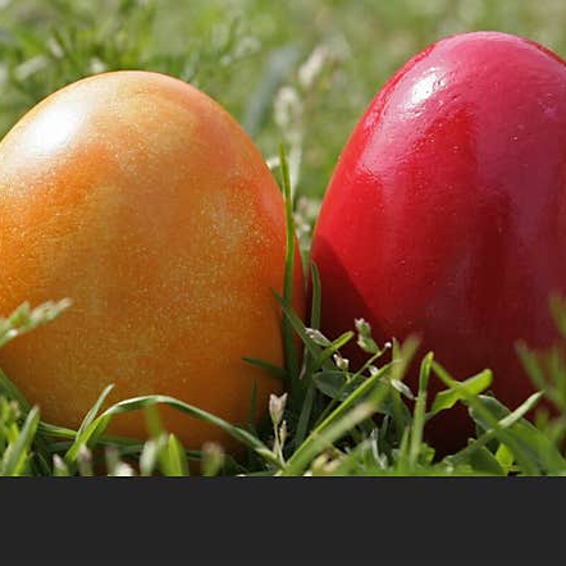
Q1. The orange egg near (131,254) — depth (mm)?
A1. 251

